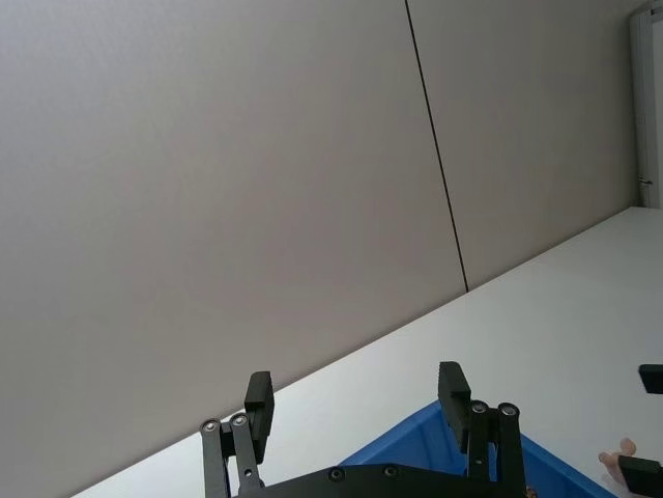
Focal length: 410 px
Can you tell how much farther the camera is from the spot at (x=320, y=57) than from the spot at (x=263, y=477)?
Answer:
89 mm
Which of the spot at (x=313, y=467) and the spot at (x=394, y=180) is at the front, depth-wise?
Answer:
The spot at (x=313, y=467)
Give me the range from the camera to the spot at (x=495, y=237).
Answer:
681 mm
Give me the range from the camera to the spot at (x=124, y=146).
Answer:
446 mm
What's the depth to the spot at (x=52, y=281)?
Answer:
431 mm
Tell me the distance between the spot at (x=124, y=146) and the spot at (x=52, y=281).
Answer:
163 mm
